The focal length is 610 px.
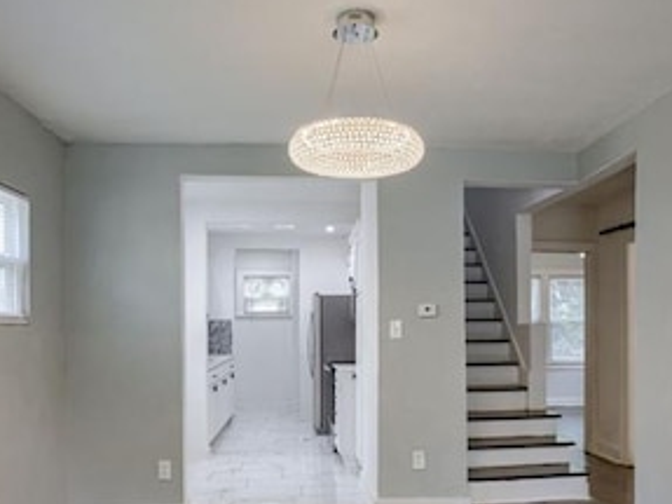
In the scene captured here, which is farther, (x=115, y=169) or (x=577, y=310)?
(x=577, y=310)

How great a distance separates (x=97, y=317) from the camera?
3.96 meters

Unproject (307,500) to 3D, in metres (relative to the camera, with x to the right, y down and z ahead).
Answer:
(-0.20, 1.79, 4.19)

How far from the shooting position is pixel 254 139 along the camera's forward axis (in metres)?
4.03

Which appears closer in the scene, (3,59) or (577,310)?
(3,59)

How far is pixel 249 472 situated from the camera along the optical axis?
5079mm

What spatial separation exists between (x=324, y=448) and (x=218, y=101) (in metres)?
3.92

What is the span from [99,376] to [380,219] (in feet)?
6.83

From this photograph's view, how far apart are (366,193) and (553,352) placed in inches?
247

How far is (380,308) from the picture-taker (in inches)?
159

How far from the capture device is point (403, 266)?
409cm

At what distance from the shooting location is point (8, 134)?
3.35 m

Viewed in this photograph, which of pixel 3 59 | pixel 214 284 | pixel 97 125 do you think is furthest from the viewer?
pixel 214 284

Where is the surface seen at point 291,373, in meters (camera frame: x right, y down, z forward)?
(-0.63, 1.78, 8.63)

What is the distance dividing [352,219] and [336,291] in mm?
1825

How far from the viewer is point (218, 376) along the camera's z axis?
262 inches

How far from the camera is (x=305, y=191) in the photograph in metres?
4.92

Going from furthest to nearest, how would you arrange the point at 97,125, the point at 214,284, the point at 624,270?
the point at 214,284, the point at 624,270, the point at 97,125

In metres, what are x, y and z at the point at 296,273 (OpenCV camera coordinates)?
(-0.54, 0.35, 8.57)

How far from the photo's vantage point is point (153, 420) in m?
3.88

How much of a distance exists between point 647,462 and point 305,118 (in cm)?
270

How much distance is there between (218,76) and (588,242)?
14.2 feet

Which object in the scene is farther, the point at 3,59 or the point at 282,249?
the point at 282,249
